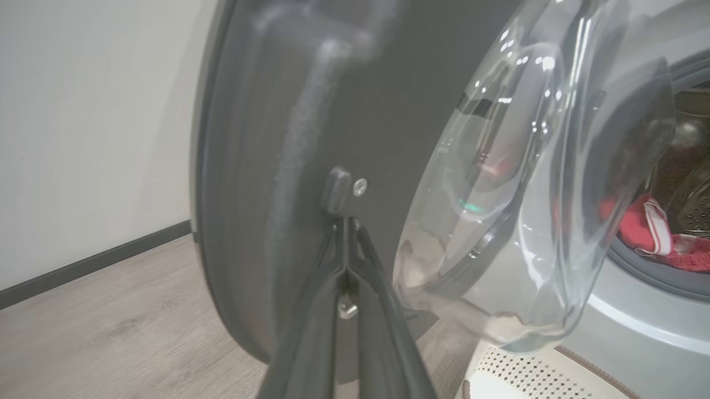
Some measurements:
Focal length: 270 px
point (122,351) depth value (mm) = 508
spatial distance point (122,351) to point (118,353) (mm) = 6
point (118,353) depth (from camera) (mm) = 505
